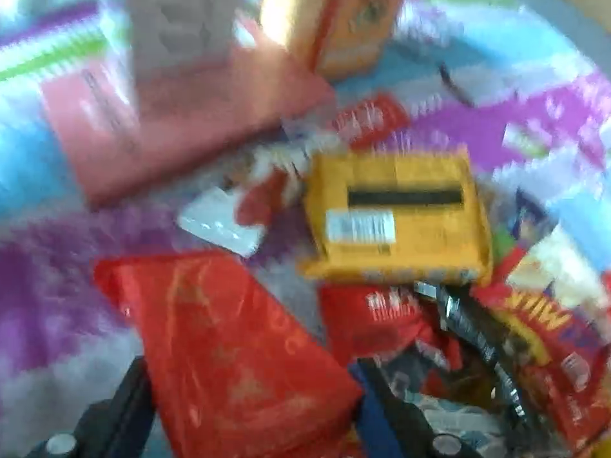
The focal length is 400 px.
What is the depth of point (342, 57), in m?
0.252
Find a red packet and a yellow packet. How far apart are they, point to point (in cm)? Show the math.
Red packet: pixel (255, 404), depth: about 9.9 cm
Yellow packet: pixel (384, 216), depth: about 17.6 cm
Offset across the image: about 8.7 cm
Depth offset = 17.6 - 9.9 = 7.7 cm
Total distance = sqrt(offset across the image^2 + depth offset^2) = sqrt(8.7^2 + 7.7^2) = 11.6 cm
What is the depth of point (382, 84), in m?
0.277
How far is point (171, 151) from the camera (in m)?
0.213
